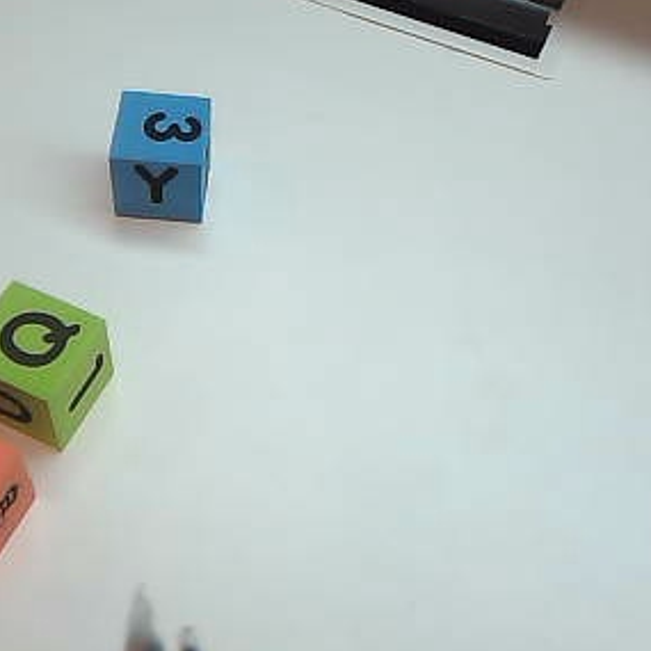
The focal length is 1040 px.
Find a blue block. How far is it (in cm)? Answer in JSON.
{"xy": [161, 156], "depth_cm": 55.1}
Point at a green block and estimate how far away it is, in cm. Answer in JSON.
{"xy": [33, 364], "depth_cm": 47.3}
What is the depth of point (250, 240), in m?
0.583
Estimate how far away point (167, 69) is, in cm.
66.2
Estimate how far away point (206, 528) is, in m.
0.483
